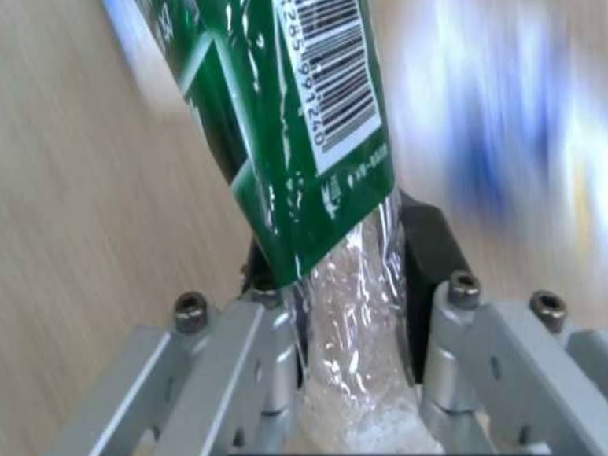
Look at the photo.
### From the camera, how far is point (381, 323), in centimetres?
About 10.4 cm.

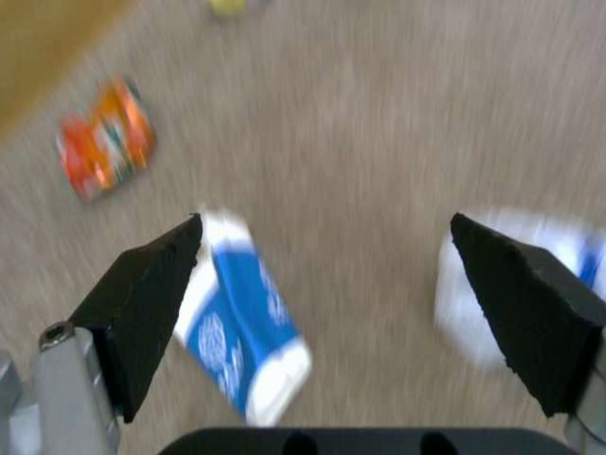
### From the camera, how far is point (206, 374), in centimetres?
About 22.2 cm.

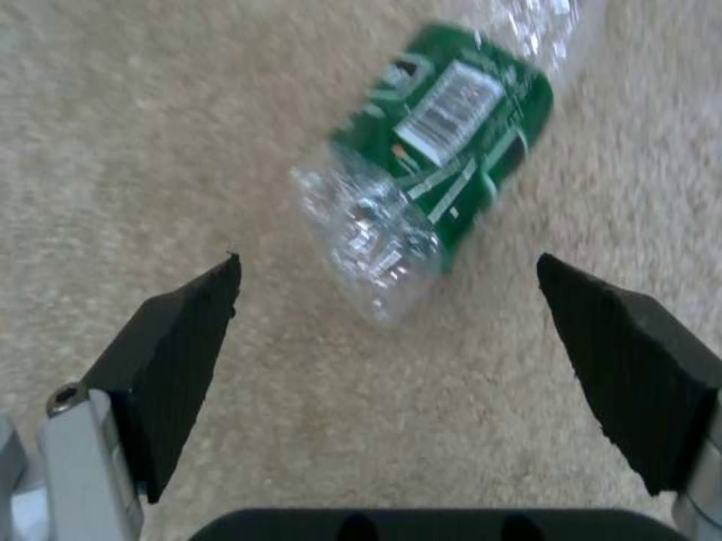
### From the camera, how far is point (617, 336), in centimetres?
About 9.0 cm.

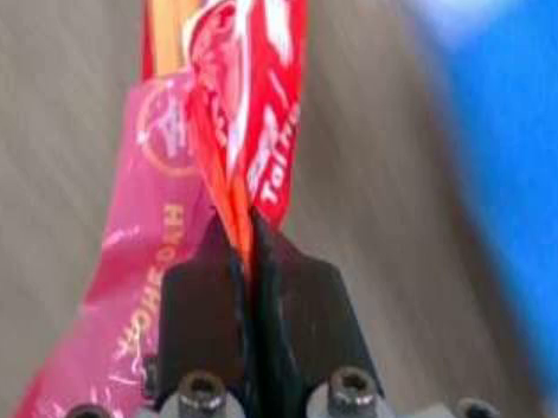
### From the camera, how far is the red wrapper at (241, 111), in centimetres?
About 14.0 cm.

